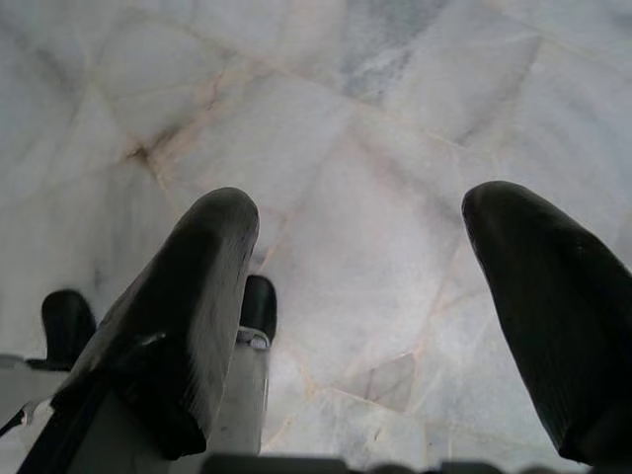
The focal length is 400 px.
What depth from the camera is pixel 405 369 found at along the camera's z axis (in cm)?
63.5

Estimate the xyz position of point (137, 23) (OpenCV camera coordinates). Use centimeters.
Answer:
(-27.9, -33.3, 63.2)

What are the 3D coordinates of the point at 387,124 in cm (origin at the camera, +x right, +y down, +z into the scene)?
(12.3, -17.7, 65.4)

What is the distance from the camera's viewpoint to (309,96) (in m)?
0.65

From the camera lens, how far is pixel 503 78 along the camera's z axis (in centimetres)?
67.3

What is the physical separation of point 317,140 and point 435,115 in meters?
0.20

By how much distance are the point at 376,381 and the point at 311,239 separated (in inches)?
9.84

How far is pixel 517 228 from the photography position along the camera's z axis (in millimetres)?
79

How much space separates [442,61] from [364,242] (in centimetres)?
33.4

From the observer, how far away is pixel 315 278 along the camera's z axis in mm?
633

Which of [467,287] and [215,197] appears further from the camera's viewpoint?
[467,287]

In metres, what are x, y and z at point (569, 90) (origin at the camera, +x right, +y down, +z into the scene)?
(0.446, -0.246, 0.683)

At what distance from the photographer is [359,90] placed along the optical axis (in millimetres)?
653

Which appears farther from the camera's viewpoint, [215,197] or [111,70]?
[111,70]

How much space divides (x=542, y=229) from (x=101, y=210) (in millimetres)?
662

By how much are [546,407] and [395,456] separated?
0.65m

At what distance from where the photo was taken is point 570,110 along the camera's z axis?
681 mm

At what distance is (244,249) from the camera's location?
8.8 cm

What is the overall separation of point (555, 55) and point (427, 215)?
0.37 meters

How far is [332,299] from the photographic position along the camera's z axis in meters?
0.63
